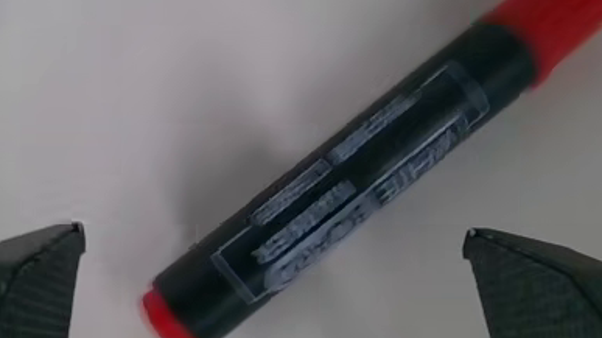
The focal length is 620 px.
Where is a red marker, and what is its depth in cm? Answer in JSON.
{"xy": [375, 184], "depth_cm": 11.9}
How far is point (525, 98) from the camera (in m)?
0.13
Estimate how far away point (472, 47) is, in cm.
12.2
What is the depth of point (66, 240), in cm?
9.3
